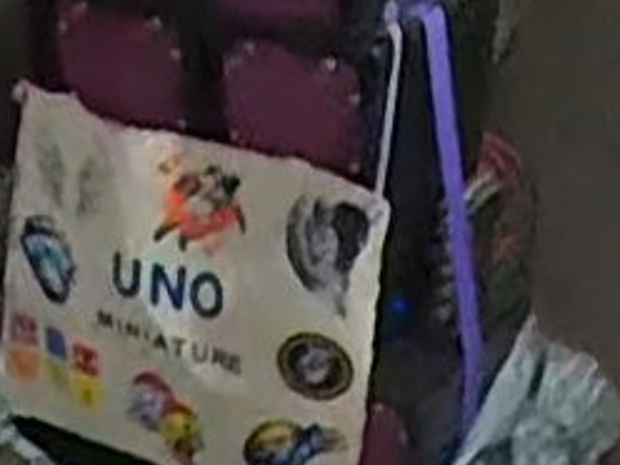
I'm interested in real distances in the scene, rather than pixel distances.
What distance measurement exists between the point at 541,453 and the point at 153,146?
350mm

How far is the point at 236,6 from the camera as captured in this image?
93.3cm

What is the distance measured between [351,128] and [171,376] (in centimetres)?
23.0

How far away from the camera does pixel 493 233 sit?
3.509 feet

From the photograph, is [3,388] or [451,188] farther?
[3,388]

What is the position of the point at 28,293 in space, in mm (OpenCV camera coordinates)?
(-202, 44, 1067)

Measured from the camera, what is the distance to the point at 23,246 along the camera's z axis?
1043mm

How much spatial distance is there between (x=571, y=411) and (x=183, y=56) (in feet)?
1.241

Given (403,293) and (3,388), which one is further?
(3,388)

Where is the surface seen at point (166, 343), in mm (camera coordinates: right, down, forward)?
(-99, 77, 1023)

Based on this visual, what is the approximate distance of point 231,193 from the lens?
95.6 cm

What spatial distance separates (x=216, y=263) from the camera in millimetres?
985

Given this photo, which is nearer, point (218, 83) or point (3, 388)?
point (218, 83)

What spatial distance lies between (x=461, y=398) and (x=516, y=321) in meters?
0.117

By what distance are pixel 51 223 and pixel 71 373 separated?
12.0cm

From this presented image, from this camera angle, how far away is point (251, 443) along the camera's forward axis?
1.017m

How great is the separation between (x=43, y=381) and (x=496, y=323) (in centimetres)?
33.2

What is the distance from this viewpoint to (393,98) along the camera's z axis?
2.960 feet

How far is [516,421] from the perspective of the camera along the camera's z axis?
1.064 metres

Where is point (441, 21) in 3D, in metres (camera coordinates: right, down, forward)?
(0.083, -0.133, 0.942)

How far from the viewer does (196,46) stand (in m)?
0.946
